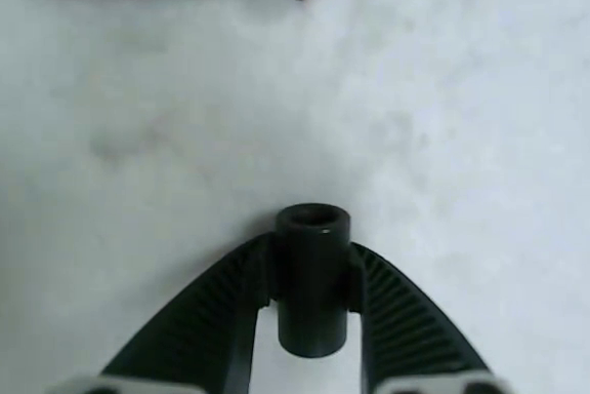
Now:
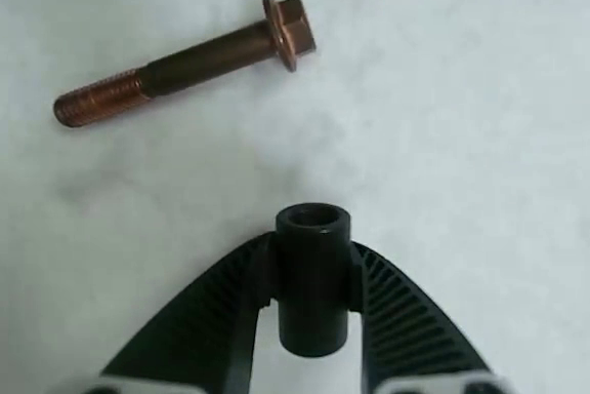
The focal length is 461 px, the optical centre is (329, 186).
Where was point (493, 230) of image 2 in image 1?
[555, 266]
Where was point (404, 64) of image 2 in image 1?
[501, 68]
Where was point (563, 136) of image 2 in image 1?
out of view
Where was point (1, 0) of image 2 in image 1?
out of view
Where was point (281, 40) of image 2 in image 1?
moved
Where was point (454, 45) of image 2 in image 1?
[560, 58]
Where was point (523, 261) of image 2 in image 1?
[579, 304]
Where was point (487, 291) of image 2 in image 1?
[533, 329]
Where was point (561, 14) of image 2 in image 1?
out of view
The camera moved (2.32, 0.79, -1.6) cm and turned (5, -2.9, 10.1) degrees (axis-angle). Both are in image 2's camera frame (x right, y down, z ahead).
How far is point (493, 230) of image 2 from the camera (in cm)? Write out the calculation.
In image 1: (555, 266)
Lens distortion: small
Corrected for the turn = (555, 266) rotated by (-5, 2.9, -10.1) degrees = (603, 266)
Parallax in x = 603 - 493 = 110 px
Pixels from centre = 603 - 329 = 274 px
Depth = (focal length * move right - pixels from centre * move ahead) / parallax = (461 * 2.32 - 274 * (-1.6)) / 110 = (1069.52 - (-438.4)) / 110 = 1507.92 / 110 = 13.7 cm
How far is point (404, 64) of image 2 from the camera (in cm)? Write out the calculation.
In image 1: (501, 68)
Lens distortion: small
Corrected for the turn = (501, 68) rotated by (-5, 2.9, -10.1) degrees = (504, 78)
Parallax in x = 504 - 404 = 100 px
Pixels from centre = 504 - 329 = 175 px
Depth = (focal length * move right - pixels from centre * move ahead) / parallax = (461 * 2.32 - 175 * (-1.6)) / 100 = (1069.52 - (-280)) / 100 = 1349.52 / 100 = 13.5 cm
